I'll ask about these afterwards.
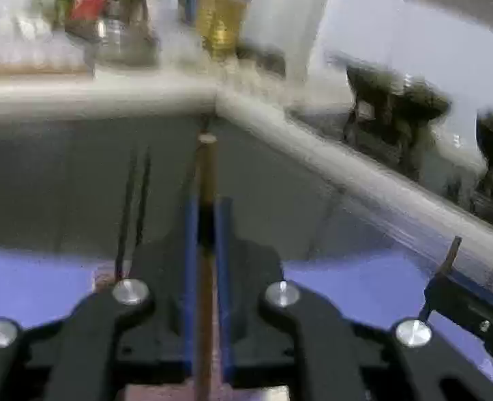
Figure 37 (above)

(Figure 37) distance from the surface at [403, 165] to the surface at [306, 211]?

244 millimetres.

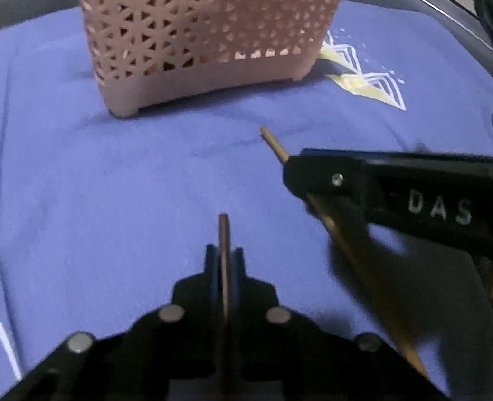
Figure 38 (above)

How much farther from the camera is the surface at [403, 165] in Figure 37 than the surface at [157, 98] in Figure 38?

747 millimetres.

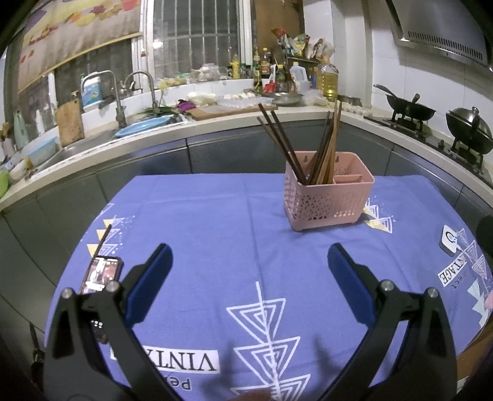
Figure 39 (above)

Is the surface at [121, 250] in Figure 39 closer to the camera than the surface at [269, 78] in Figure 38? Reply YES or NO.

NO.

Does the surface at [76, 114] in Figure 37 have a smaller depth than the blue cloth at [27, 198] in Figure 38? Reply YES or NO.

NO.

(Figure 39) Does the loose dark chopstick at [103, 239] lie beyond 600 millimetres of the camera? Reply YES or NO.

NO.

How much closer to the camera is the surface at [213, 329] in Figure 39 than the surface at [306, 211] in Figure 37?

712 millimetres.

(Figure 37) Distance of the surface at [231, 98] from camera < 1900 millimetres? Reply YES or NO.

YES.

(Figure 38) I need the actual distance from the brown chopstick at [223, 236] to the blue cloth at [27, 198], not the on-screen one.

105 millimetres.

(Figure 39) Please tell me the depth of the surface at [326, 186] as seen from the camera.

292 millimetres.

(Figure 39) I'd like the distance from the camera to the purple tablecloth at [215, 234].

347 millimetres.

